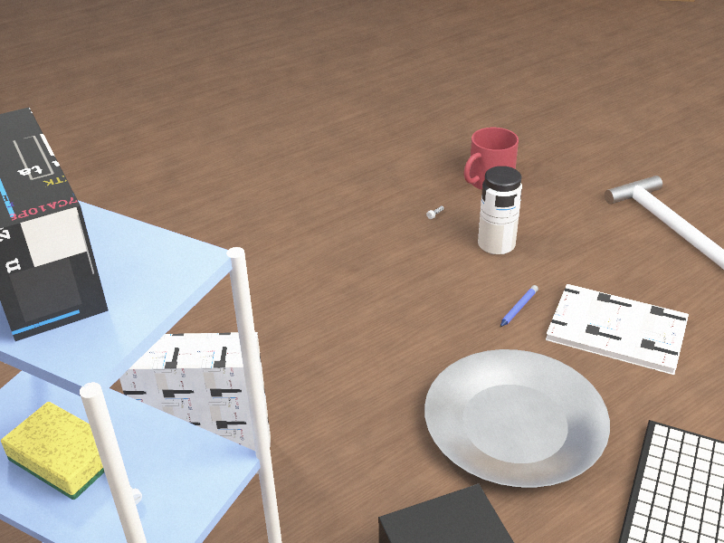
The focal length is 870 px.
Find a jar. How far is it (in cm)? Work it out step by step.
Position in the image: (500, 210)
Opposite edges: (495, 253), (504, 166)
Span in the image = √((504 − 495)² + (253 − 166)²) = 87 px
True span ≈ 14.8 cm
Depth = focal length × true span ÷ span in the image = 870 × 14.8 ÷ 87 = 148.0 cm
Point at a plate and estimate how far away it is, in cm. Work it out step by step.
Position in the image: (517, 418)
Opposite edges: (425, 418), (608, 418)
Span in the image = 608 − 425 = 183 px
True span ≈ 24.2 cm
Depth = focal length × true span ÷ span in the image = 870 × 24.2 ÷ 183 = 115.0 cm
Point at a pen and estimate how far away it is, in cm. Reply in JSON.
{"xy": [519, 305], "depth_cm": 134.8}
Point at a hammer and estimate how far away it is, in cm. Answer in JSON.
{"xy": [665, 214], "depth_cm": 151.3}
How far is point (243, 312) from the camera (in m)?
0.70
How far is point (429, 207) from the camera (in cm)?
158.1
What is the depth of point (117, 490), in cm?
61.2
